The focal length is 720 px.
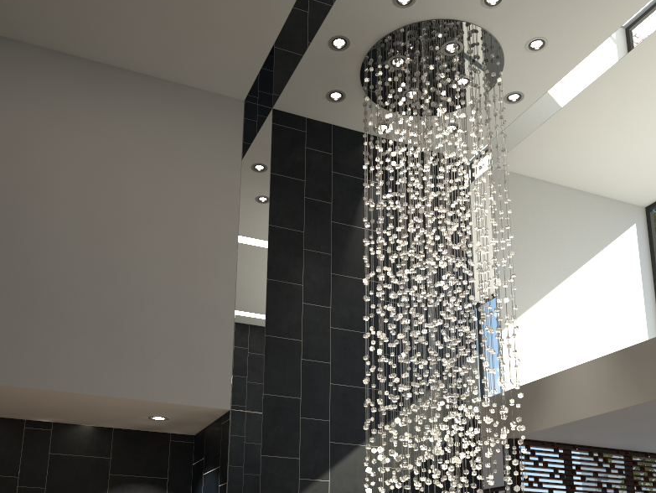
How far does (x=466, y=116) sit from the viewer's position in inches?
296

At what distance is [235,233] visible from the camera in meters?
6.90

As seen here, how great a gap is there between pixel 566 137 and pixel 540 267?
138cm

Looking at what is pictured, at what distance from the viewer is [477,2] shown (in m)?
6.46

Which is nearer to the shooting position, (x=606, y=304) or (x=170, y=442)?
(x=170, y=442)

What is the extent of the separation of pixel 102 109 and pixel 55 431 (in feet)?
9.96

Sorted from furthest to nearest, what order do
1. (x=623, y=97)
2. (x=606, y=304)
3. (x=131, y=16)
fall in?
(x=606, y=304) > (x=623, y=97) > (x=131, y=16)

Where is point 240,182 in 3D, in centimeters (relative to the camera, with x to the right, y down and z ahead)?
(-85, -59, 714)

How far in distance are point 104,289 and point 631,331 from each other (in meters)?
5.98

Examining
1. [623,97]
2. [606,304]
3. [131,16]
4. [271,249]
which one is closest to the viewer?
[131,16]

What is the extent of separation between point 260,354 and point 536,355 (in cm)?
316

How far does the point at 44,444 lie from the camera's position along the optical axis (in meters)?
6.59

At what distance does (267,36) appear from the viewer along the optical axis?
266 inches

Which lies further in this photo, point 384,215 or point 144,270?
point 384,215

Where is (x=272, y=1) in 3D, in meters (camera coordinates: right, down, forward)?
(-0.46, -1.96, 6.41)

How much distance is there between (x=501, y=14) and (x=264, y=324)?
327 cm

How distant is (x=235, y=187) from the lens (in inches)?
280

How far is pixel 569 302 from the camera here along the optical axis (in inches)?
327

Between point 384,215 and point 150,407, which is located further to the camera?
point 384,215

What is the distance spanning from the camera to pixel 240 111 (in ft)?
24.5

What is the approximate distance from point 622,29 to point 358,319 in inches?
131

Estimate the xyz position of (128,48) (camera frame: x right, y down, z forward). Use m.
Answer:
(-1.79, -1.74, 6.88)

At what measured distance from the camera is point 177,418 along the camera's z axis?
652 cm
